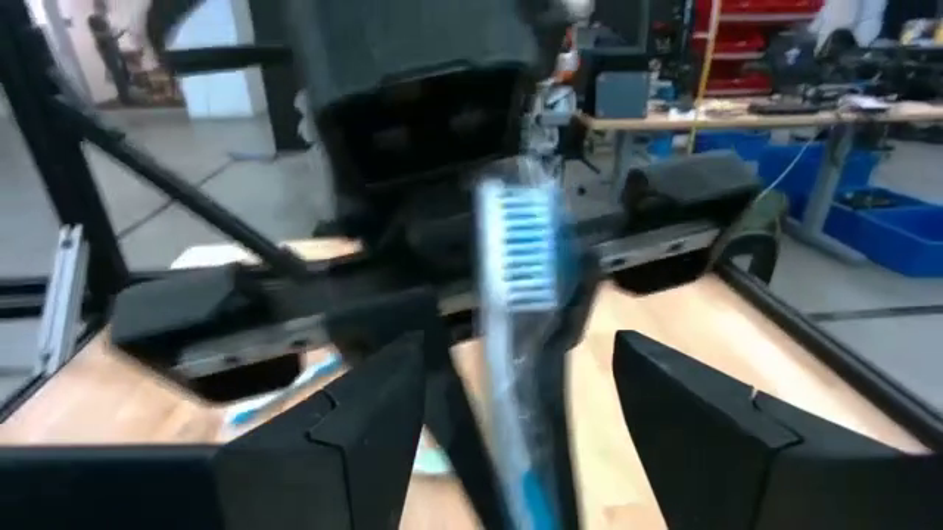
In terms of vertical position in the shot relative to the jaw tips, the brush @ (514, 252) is further up.
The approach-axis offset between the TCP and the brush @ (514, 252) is 0.8 centimetres.
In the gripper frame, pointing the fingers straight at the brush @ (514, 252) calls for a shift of 0.1 centimetres to the left and 2.0 centimetres up.
